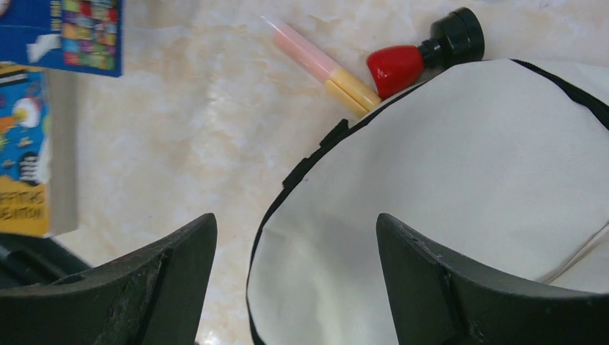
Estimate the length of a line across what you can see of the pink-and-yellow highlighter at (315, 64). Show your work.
Actual size ≈ 1.9 cm
Opposite edges: (310, 72), (325, 54)
Size in pixels = √((325 - 310)² + (72 - 54)²) = 23 px
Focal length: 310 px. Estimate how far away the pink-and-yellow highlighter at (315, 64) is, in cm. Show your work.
Distance from the camera = focal length · actual size / size in pixels = 310 · 1.9 / 23 = 25.6 cm
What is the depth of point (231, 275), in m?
0.28
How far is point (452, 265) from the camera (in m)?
0.08
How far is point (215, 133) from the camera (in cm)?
27.5
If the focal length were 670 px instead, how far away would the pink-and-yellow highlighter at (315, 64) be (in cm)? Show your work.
Distance from the camera = focal length · actual size / size in pixels = 670 · 1.9 / 23 = 55.3 cm
